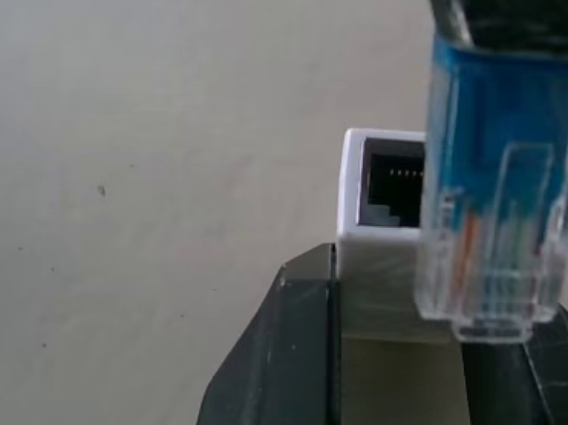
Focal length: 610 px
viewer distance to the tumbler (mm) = No tumbler in view.
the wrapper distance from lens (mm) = No wrapper visible.
